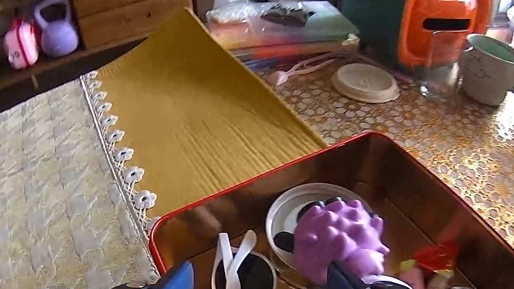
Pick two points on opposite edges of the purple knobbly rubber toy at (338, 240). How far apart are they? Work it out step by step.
True size: about 4.9 cm
Endpoints: (293, 249), (381, 233)
Apparent size = sqrt((381 - 293)^2 + (249 - 233)^2) = 89 px
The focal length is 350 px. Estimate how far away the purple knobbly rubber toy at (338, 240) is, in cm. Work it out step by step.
Distance from the camera = focal length * true size / apparent size = 350 * 4.9 / 89 = 19.3 cm
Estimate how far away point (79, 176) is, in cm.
31.4
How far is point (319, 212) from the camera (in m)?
0.186
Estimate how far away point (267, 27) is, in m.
0.432
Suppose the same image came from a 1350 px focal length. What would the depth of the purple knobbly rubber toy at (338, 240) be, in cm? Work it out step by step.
Distance from the camera = focal length * true size / apparent size = 1350 * 4.9 / 89 = 74.3 cm
